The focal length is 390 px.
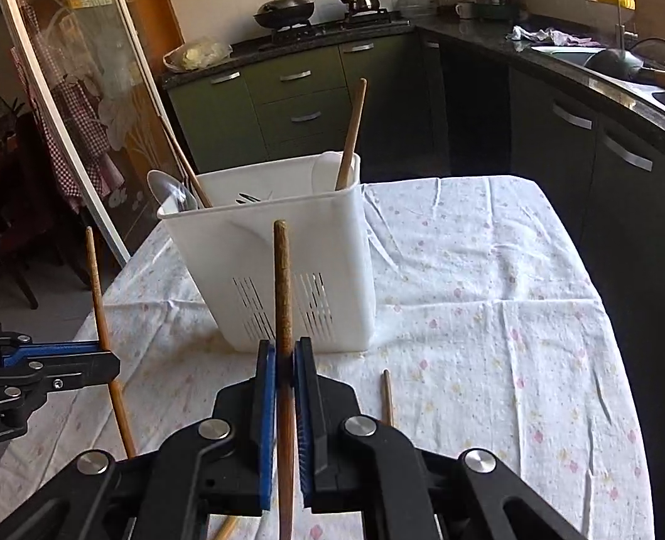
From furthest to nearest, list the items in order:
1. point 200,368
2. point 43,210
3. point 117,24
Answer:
point 43,210, point 117,24, point 200,368

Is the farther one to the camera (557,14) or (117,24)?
(117,24)

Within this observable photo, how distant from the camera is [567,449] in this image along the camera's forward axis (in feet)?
0.72

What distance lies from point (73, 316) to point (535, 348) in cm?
194.9

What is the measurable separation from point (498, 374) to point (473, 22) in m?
1.73

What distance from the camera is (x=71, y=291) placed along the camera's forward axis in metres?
1.77

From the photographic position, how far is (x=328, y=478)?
6.5 centimetres

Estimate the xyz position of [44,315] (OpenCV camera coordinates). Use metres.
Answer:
(-1.527, 0.258, 1.644)

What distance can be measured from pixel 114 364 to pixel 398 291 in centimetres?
26.8

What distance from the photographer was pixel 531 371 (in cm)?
28.0

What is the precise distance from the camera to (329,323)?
306 millimetres

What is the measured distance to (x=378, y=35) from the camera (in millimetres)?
1567

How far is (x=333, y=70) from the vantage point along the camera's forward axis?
167.1cm

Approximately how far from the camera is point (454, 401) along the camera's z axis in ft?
0.91

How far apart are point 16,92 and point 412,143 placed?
2720mm

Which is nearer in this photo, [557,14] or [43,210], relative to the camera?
[557,14]

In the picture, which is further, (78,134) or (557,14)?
(557,14)

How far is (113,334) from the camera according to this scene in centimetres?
40.3

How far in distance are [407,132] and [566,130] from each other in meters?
1.29

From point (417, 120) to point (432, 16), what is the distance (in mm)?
641

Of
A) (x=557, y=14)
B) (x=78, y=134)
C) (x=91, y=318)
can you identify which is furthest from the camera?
(x=557, y=14)

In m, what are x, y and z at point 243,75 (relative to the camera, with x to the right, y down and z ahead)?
(-0.403, -0.931, 1.649)

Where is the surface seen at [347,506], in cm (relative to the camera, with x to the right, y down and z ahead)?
(0.4, 4.6, 6.5)
